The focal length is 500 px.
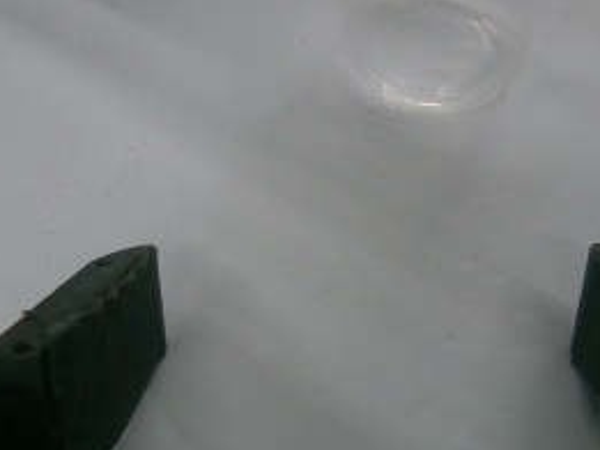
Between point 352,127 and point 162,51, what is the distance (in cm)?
6.1

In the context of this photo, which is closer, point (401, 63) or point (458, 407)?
point (458, 407)

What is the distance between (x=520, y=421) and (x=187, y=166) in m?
0.09

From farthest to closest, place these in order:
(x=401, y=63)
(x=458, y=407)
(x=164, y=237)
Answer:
(x=401, y=63), (x=164, y=237), (x=458, y=407)

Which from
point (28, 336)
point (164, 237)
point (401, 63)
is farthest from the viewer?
point (401, 63)

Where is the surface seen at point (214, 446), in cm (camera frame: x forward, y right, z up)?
(9.5, -1.6, -4.2)

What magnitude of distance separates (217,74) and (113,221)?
5.1 centimetres

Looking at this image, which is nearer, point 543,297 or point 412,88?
point 543,297

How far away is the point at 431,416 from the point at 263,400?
33 millimetres

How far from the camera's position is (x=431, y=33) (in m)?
0.14

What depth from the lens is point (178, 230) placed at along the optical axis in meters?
0.12

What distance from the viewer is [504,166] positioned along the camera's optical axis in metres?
0.12

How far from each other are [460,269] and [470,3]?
0.09m

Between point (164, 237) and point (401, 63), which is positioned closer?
point (164, 237)

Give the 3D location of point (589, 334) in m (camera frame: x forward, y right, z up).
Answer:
(0.080, 0.048, -0.018)

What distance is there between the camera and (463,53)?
141 mm

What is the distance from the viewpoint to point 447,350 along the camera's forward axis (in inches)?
4.00

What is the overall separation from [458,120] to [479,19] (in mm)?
40

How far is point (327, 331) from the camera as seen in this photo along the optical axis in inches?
4.12

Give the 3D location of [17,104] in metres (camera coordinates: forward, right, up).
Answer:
(0.139, -0.076, 0.033)

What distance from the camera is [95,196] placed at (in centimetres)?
12.3

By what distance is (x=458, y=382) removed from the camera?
9.8 centimetres

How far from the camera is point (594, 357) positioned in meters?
0.08
